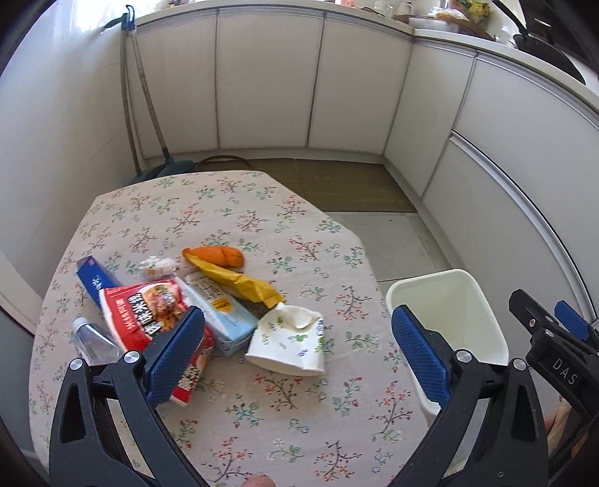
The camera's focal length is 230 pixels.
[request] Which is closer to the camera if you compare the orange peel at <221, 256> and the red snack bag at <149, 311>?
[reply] red snack bag
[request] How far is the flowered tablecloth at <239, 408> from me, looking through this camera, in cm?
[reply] 20.3
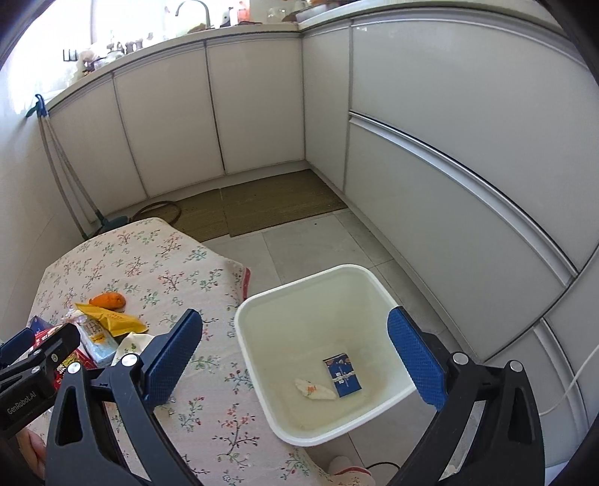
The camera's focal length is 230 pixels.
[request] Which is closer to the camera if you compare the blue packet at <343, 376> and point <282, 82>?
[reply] blue packet at <343, 376>
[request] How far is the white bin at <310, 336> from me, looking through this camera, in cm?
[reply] 44.8
